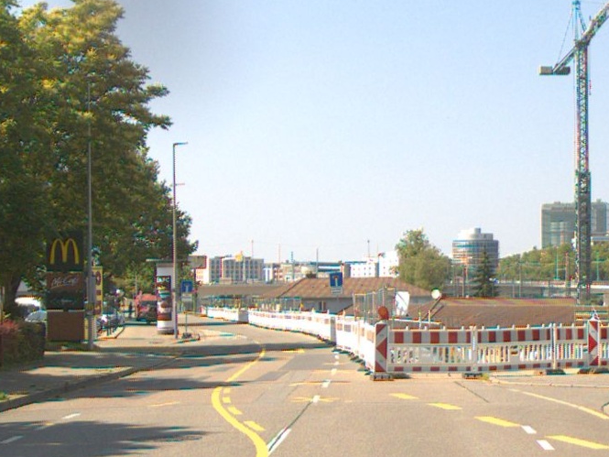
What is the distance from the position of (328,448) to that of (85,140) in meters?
42.9

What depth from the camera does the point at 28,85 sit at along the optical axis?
48.1m

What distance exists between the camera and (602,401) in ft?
75.5

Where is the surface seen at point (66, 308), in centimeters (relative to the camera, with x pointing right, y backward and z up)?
(-947, -5994, -306)

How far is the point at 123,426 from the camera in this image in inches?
800

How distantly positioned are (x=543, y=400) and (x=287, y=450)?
851 centimetres

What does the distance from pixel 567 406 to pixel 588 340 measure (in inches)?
469

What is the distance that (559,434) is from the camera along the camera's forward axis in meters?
17.7

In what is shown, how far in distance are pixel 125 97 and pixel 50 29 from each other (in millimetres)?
5910

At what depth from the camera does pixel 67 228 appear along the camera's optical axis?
5870cm

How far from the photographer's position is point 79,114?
57.3m

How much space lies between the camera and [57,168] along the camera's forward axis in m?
57.9

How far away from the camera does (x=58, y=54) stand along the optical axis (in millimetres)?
58523

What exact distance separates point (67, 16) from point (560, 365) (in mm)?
34465

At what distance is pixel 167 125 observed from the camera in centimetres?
6293

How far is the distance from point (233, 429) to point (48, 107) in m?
33.5

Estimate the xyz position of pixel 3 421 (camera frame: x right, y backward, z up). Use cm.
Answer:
(-438, -2189, -270)

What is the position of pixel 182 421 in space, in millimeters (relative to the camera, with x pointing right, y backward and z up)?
(-1683, -20682, -2563)
